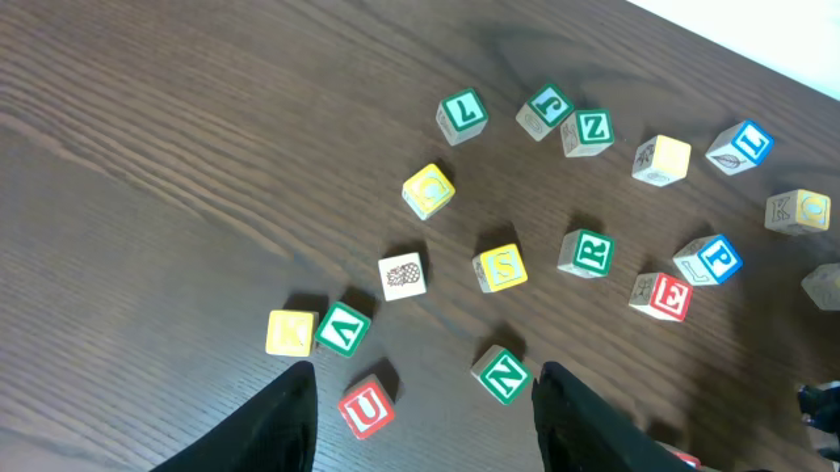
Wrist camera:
The green block located at 345,325 is approximately 3.0 centimeters in width.
Measured from the camera, the green block located at 345,325 is 30.3 centimeters away.
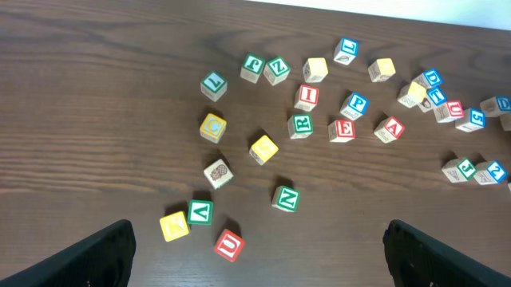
Measured from the camera, the green block located at 201,206 is 34.4 centimeters away.
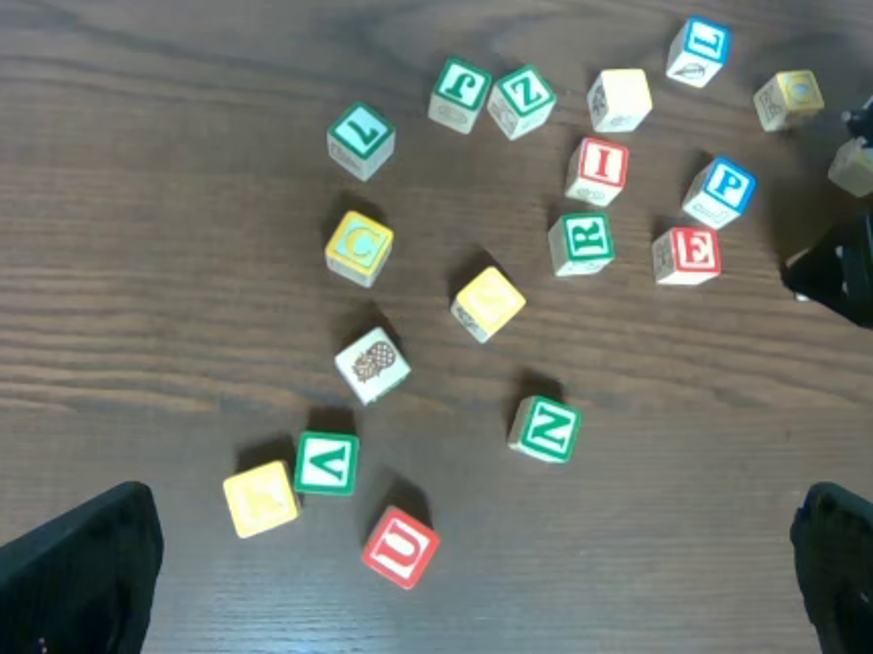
Measured from the camera, the block located at 256,490 is 33.3 centimeters away.
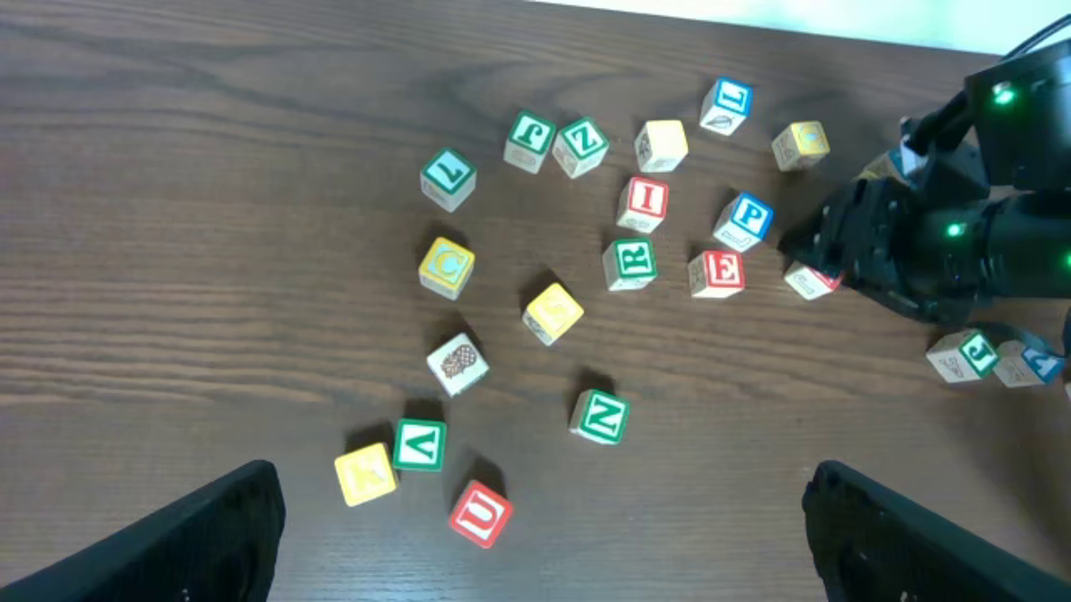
Measured from the camera, the block located at 362,467 is 33.3 centimeters away.
